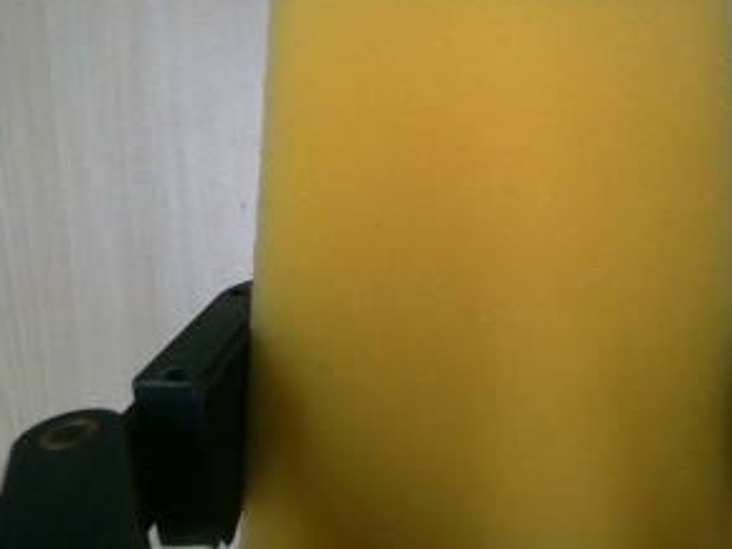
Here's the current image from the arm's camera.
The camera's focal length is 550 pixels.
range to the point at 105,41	20 cm
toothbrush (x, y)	Not visible
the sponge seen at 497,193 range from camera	6 cm
